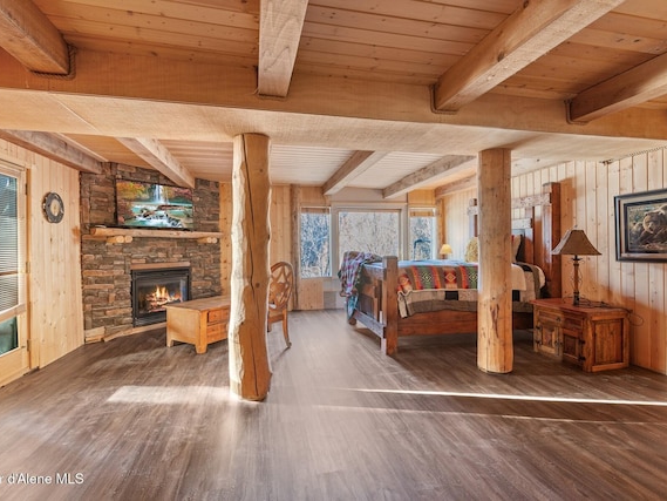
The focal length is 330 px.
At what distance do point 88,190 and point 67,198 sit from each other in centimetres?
34

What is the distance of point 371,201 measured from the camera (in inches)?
270

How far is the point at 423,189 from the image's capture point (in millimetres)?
7109

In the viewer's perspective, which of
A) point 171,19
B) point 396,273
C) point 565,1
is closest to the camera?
point 565,1

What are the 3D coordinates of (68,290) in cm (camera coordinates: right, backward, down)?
(-313, -402, 47)

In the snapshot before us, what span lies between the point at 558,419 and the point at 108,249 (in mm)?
5221

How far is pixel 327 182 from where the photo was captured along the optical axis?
6.14 meters

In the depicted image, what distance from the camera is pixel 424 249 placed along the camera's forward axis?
7.23 meters

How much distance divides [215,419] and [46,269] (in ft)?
9.07

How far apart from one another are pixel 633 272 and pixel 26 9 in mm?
4940

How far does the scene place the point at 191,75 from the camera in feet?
6.79

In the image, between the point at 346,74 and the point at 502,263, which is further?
the point at 502,263

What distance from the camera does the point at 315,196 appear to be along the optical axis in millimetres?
6597

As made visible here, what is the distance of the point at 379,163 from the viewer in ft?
16.0

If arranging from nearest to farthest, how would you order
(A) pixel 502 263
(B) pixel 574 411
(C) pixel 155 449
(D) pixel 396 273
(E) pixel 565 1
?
1. (E) pixel 565 1
2. (C) pixel 155 449
3. (B) pixel 574 411
4. (A) pixel 502 263
5. (D) pixel 396 273

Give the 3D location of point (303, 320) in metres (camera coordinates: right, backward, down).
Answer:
(-0.50, -5.54, 1.16)

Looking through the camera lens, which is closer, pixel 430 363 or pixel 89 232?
pixel 430 363

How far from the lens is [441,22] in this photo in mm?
1697

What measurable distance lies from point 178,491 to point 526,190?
198 inches

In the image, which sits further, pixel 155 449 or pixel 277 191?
pixel 277 191

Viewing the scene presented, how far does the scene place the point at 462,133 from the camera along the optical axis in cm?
261

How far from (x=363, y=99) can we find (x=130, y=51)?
1.43m

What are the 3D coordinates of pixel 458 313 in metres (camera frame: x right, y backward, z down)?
(1.50, -3.95, 0.75)
